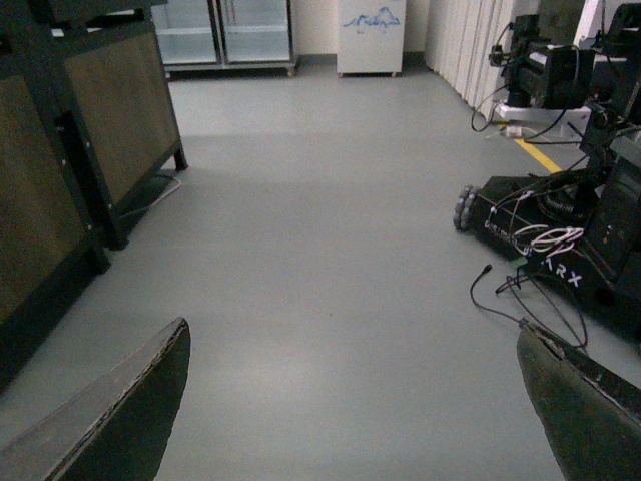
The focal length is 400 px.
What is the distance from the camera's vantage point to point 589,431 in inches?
3.00

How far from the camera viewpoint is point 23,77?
0.908 meters

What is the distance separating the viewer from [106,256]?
3.886 feet

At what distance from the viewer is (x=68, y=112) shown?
104.3cm

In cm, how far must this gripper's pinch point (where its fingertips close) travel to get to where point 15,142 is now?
107.6

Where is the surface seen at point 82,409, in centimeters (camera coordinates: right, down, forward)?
(-4.1, 2.8, 6.8)

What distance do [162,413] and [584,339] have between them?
1013 mm

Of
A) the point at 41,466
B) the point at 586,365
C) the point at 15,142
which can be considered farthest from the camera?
the point at 15,142

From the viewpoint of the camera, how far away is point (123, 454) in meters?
0.072

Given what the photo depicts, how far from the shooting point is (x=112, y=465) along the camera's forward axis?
69mm

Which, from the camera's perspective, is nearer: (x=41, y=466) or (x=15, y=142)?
(x=41, y=466)

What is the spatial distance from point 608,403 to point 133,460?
0.088 meters

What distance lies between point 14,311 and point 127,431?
1042mm

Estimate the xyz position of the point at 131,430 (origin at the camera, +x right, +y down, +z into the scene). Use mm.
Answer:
(-35, 34, 73)

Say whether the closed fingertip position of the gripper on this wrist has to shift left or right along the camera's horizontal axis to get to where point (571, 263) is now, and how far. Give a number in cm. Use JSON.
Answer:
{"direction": "right", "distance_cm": 57.2}

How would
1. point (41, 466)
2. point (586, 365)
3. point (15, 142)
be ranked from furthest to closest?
point (15, 142) > point (586, 365) > point (41, 466)

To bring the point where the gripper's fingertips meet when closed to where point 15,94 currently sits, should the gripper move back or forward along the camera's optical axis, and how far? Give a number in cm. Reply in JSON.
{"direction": "forward", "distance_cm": 78.6}

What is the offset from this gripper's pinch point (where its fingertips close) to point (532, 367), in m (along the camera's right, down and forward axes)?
(0.042, 0.006, -0.008)

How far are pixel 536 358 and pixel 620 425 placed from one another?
0.075ft

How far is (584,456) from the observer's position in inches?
3.06

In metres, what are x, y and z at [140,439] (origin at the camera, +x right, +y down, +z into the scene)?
(-0.035, 0.038, 0.077)

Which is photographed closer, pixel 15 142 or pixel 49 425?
pixel 49 425

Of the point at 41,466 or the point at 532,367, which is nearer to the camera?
the point at 41,466

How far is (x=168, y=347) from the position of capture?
3.36 inches

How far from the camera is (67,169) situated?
3.447 ft

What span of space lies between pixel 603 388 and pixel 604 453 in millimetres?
12
